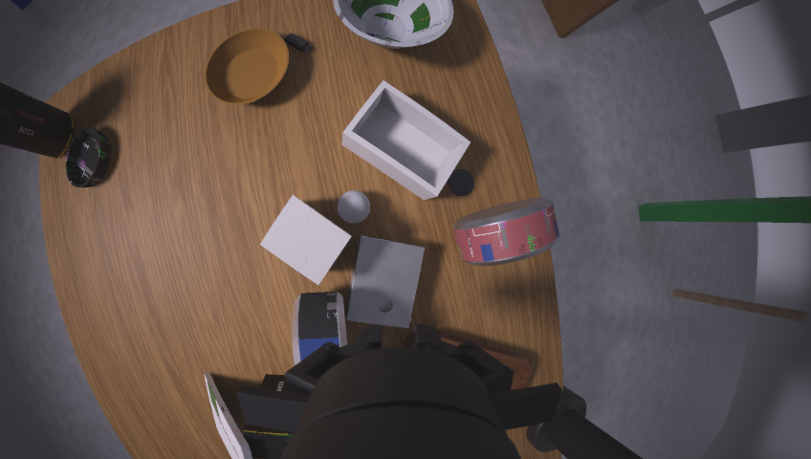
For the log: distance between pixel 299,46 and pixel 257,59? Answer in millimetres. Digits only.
41
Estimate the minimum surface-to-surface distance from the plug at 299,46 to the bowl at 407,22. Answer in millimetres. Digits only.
41
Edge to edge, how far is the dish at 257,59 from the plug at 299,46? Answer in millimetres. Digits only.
13
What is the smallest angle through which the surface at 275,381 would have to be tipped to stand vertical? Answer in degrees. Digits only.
0
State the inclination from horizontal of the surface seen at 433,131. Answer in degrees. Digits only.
90
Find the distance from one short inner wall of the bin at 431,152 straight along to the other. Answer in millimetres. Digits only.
77
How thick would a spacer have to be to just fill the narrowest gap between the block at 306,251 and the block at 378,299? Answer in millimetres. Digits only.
9
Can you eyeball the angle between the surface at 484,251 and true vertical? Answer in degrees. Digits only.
33
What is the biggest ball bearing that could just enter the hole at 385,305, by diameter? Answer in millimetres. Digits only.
12
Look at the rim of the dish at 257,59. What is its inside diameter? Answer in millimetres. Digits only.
75
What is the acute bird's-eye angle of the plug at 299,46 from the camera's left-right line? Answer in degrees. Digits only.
34
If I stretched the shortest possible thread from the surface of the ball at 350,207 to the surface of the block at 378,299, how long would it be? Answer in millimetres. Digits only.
10
